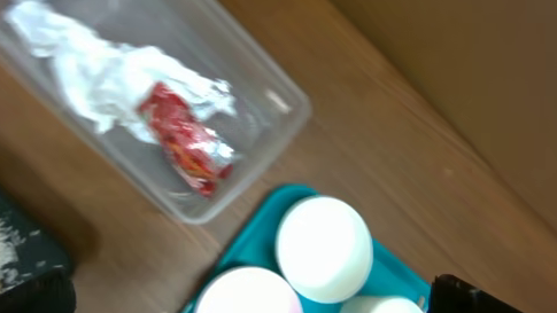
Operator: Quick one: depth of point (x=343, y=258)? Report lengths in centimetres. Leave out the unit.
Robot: 46.7
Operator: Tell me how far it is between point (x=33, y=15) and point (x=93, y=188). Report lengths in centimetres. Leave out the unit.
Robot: 19.6
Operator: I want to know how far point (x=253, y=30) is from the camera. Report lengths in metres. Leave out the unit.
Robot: 0.522
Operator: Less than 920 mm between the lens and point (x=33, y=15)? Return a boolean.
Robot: True
